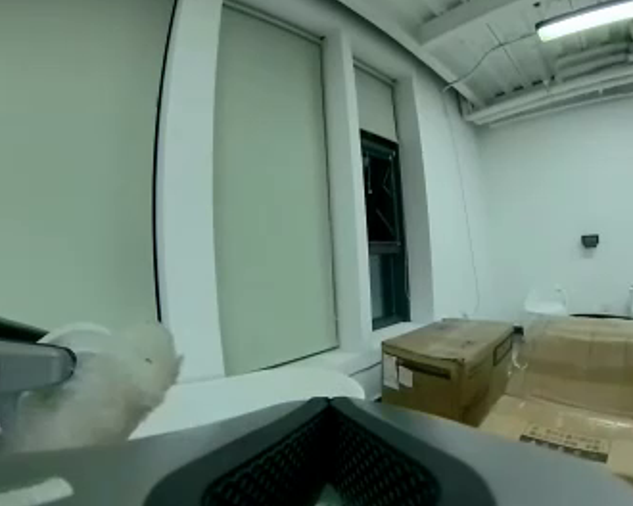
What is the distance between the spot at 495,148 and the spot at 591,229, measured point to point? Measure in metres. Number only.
1.36

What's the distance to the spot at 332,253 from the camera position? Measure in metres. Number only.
1.74

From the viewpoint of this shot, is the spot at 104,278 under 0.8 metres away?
No

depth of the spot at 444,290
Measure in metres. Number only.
2.17

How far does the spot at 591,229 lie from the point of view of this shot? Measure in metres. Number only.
2.16

